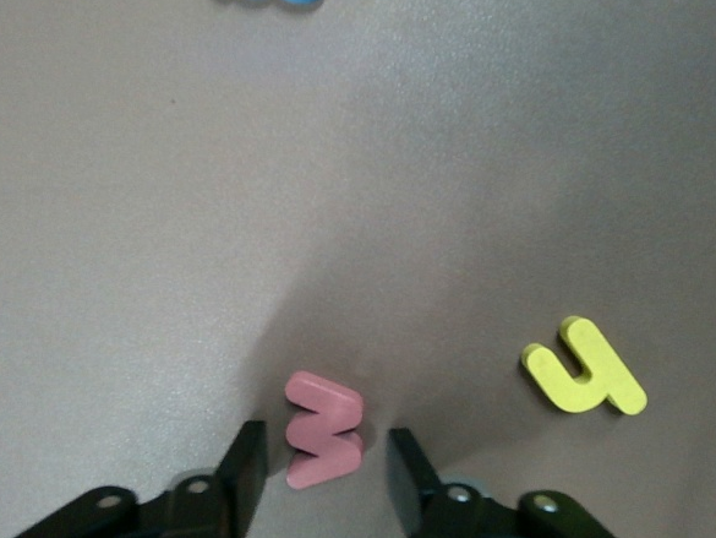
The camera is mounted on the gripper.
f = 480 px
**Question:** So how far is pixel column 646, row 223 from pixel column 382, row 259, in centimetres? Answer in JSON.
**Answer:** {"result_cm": 8.0}

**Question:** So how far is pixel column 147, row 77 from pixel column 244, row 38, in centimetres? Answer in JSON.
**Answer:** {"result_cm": 3.3}

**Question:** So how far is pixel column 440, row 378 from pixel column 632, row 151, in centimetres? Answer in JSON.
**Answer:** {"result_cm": 8.9}

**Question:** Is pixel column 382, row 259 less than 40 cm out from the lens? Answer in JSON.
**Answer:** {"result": true}

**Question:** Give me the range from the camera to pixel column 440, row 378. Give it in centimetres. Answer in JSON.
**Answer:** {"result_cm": 14.9}

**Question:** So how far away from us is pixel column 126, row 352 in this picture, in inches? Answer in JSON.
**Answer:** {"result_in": 6.1}

